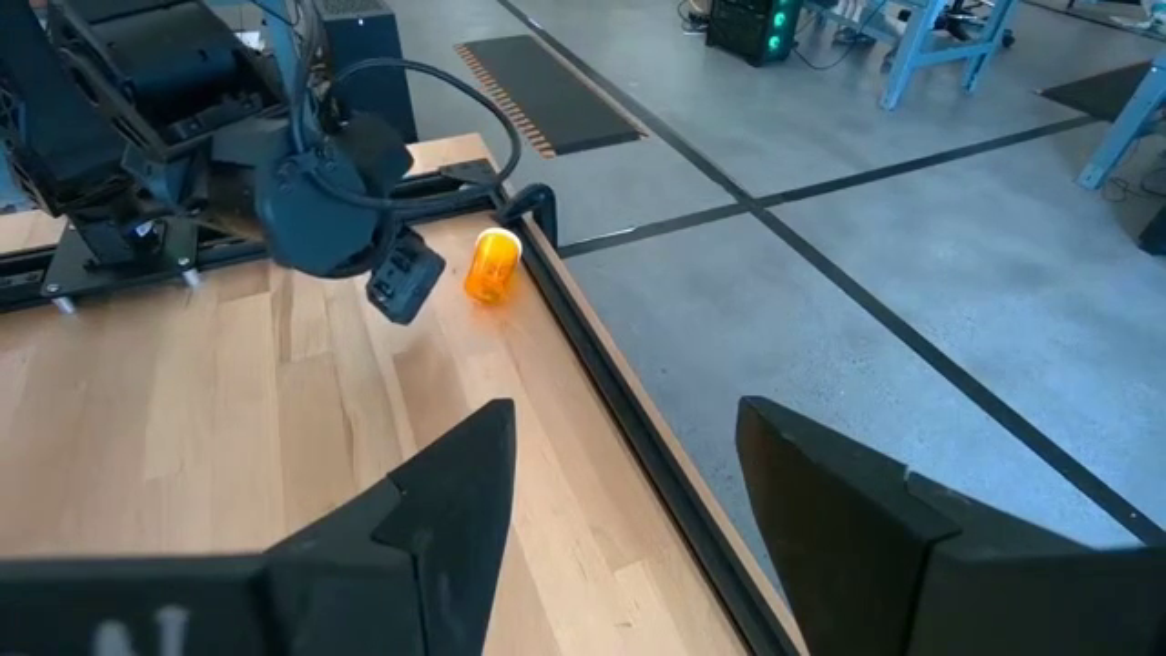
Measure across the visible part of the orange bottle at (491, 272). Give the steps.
Actual span ≈ 7.2 cm
Endpoints: (481, 302), (505, 231)
Span in pixels = √((505 − 481)² + (302 − 231)²) = 75 px
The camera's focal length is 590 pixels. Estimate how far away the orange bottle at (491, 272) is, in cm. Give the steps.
Depth = focal length × actual span / span in pixels = 590 × 7.2 / 75 = 56.6 cm
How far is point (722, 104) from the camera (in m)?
2.90
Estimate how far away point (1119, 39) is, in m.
3.45
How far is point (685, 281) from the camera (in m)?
1.85
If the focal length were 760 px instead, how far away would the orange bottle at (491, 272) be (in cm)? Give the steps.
Depth = focal length × actual span / span in pixels = 760 × 7.2 / 75 = 73.0 cm
